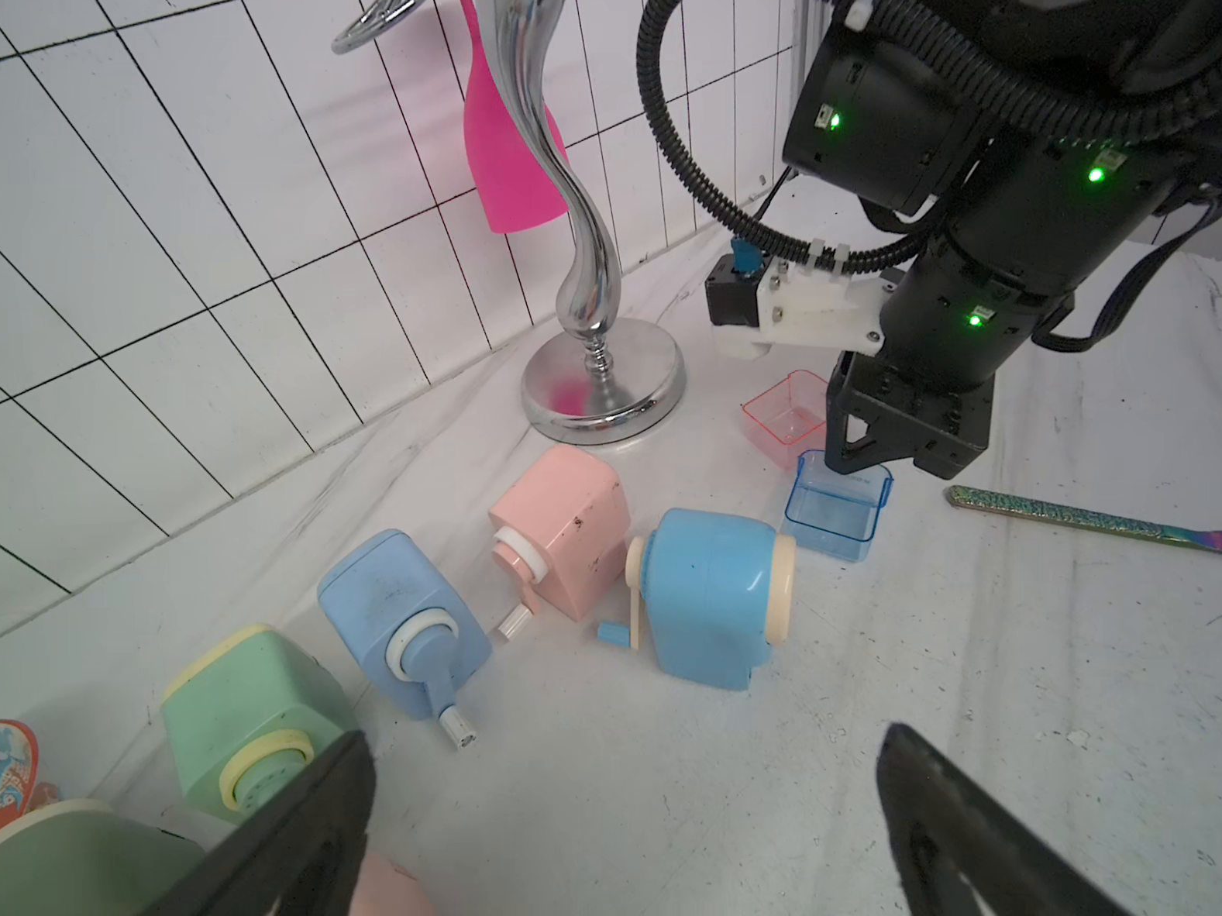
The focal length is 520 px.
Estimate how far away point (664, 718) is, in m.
0.269
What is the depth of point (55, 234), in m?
0.342
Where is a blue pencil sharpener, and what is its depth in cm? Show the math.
Location: (707, 598)
Edge pixels: (625, 565), (788, 624)
Size in pixels = √((788 − 625)² + (624 − 565)²) = 173 px
Real size ≈ 7.7 cm
Depth = focal length × real size ÷ size in pixels = 520 × 7.7 ÷ 173 = 23.1 cm
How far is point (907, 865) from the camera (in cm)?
8.3
